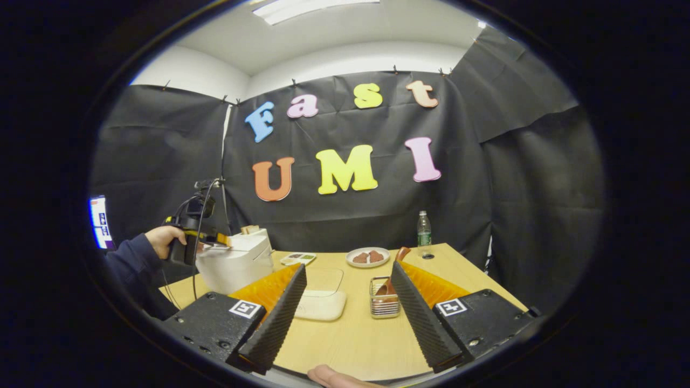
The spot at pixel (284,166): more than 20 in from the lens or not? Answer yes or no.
Yes.
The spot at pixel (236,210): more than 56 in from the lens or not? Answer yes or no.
No.
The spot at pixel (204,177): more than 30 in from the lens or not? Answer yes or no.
Yes.
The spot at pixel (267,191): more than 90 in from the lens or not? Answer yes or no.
No.
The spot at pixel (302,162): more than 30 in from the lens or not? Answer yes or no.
Yes.
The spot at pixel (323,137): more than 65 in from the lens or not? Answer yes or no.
No.
